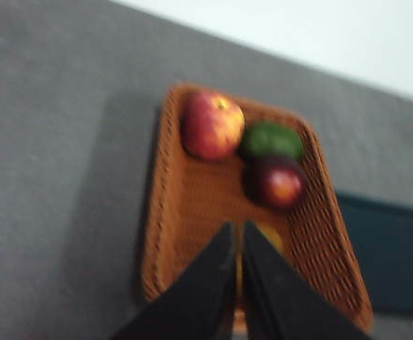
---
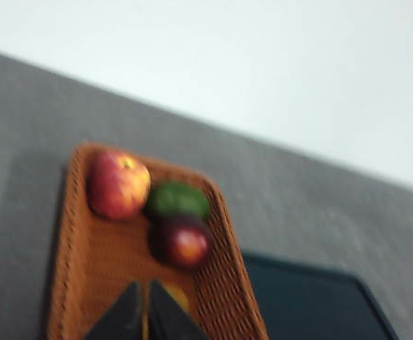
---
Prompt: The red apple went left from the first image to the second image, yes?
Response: Yes.

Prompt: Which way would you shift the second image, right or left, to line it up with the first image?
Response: Right.

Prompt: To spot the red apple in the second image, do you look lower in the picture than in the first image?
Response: Yes.

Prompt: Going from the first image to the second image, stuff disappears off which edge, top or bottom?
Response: Bottom.

